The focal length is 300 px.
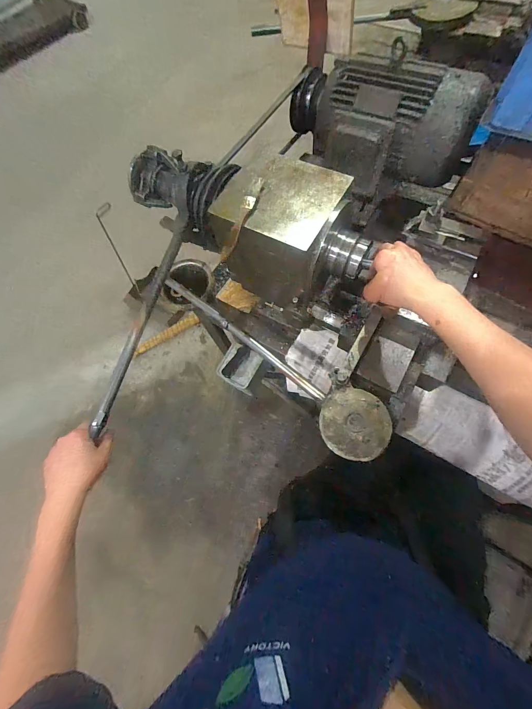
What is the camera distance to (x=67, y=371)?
1.545 metres

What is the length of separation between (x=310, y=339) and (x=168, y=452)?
101.7cm

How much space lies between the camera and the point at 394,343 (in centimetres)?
49.0

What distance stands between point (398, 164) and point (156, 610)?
5.041ft

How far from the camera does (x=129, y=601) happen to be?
115.1 centimetres

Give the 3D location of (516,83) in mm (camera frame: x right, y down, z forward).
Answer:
(313, -338, 355)

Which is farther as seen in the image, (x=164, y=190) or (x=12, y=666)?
(x=164, y=190)

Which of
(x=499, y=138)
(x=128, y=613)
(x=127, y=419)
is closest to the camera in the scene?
(x=499, y=138)

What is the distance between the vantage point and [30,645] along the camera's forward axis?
33.3 centimetres

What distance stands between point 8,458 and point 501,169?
6.305 ft

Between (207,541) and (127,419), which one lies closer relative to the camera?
(207,541)

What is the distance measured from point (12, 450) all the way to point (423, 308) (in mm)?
1705

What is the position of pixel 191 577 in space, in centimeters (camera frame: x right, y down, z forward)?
(-27.6, 82.0, 119.0)

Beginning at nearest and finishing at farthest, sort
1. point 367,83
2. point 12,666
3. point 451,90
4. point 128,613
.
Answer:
point 12,666 → point 451,90 → point 367,83 → point 128,613

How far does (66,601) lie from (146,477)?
3.406ft

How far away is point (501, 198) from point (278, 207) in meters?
0.366

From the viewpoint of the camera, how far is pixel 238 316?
736 millimetres

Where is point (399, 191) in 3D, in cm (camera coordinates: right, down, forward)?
(35.9, -44.1, 78.8)

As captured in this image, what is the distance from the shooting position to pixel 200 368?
147.5 centimetres

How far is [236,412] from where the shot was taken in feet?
4.622

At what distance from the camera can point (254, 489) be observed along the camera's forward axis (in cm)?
130.0

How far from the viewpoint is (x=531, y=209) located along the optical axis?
0.466 metres

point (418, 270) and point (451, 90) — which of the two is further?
point (451, 90)
